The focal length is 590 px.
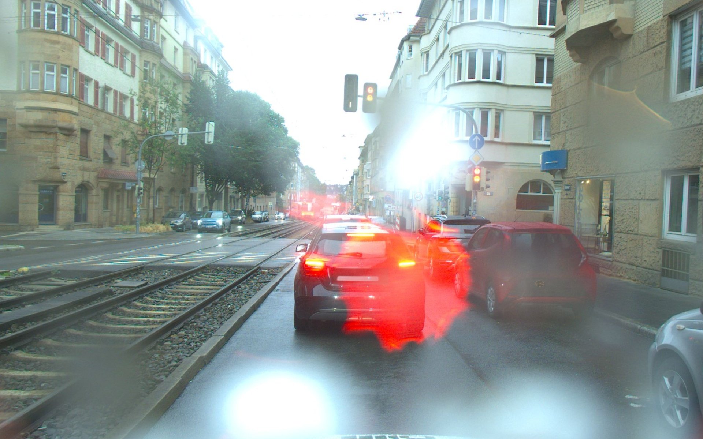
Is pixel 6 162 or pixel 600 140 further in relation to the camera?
pixel 6 162

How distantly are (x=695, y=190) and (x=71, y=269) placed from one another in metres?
13.9

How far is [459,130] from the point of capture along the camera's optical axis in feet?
113

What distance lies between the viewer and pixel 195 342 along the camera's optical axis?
7036mm

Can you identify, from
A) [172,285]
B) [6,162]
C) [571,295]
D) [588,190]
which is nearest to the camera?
[571,295]

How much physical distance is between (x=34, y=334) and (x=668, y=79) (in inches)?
499

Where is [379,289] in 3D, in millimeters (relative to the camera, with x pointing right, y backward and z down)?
(279, -7491, 894)

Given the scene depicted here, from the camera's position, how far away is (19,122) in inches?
1325

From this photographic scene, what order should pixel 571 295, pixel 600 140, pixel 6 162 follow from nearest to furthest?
pixel 571 295, pixel 600 140, pixel 6 162

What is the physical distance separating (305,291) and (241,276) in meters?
8.72

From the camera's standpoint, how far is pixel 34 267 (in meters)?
15.2

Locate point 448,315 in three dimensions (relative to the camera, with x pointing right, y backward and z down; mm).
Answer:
(1429, -9293, 1497)

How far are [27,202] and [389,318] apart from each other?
32.6 meters

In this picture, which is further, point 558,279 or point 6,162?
point 6,162

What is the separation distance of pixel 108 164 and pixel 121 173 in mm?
1658

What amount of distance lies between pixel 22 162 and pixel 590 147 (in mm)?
30802

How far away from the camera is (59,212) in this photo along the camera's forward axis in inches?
1378

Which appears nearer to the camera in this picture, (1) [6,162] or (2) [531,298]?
(2) [531,298]

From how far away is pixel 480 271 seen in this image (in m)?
10.1

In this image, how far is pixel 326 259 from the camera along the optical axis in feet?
24.9

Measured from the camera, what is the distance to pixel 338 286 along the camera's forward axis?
24.6 feet

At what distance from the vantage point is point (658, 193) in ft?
42.3

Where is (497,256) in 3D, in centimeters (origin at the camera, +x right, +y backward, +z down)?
(221, -938, 62)
